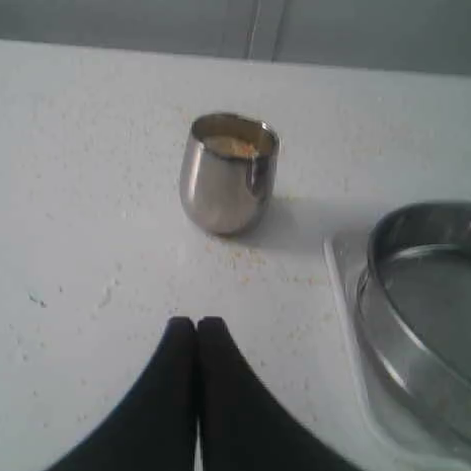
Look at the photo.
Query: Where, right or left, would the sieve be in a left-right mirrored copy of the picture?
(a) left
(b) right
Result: a
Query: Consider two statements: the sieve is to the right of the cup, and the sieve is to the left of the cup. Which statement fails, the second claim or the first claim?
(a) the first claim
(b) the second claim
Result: b
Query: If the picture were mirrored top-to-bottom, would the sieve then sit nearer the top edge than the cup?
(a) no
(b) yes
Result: b
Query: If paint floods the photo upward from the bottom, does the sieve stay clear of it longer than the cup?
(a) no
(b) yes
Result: a
